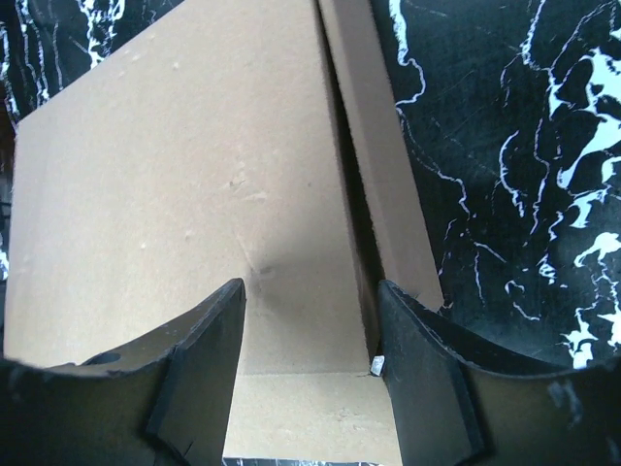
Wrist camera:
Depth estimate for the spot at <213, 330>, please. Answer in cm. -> 10.2 centimetres
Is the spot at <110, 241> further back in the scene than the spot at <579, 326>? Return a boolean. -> True
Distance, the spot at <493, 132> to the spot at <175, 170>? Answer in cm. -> 15.6 centimetres
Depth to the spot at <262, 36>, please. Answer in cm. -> 16.3 centimetres
